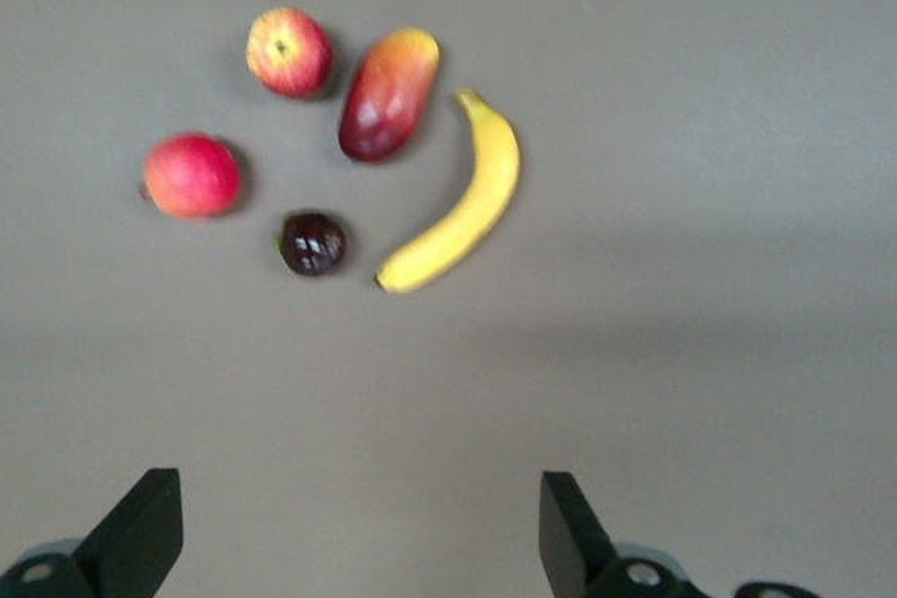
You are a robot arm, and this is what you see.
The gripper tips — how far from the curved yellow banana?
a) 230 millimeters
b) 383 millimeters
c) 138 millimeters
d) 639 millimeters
b)
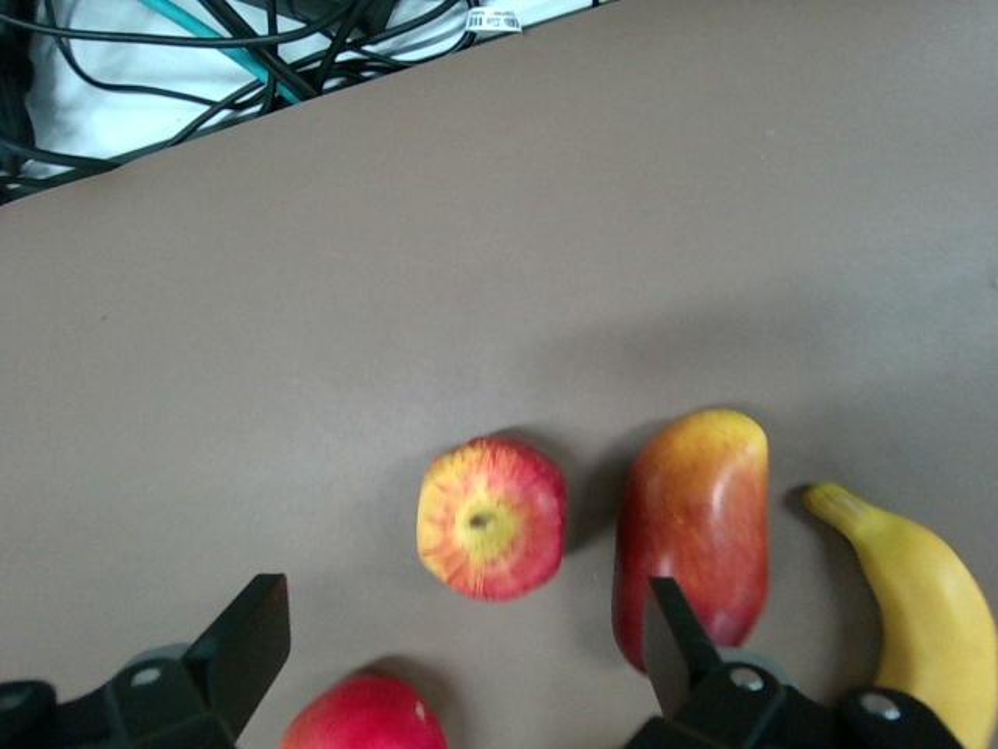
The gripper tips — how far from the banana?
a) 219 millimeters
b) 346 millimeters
a)
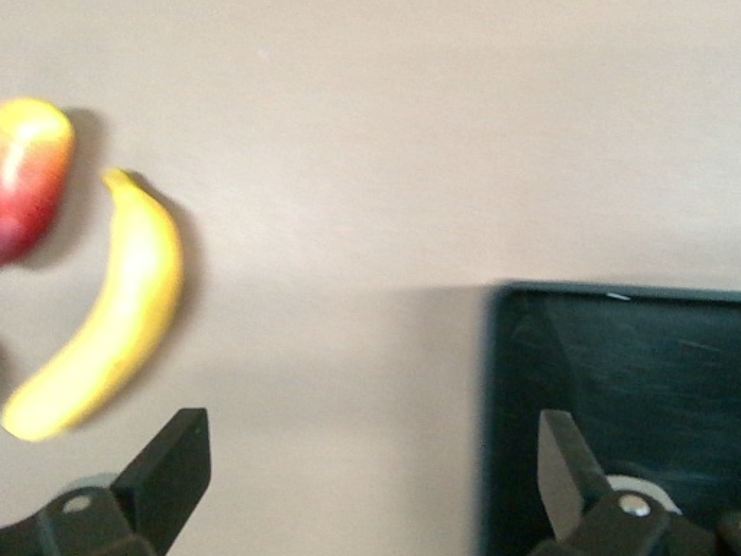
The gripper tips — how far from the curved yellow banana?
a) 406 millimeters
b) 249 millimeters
b)
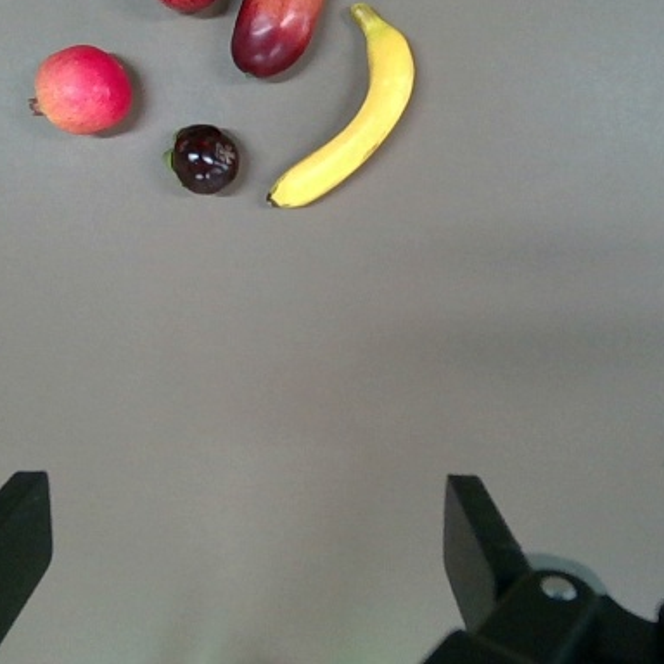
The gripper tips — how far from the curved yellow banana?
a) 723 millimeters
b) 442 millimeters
b)
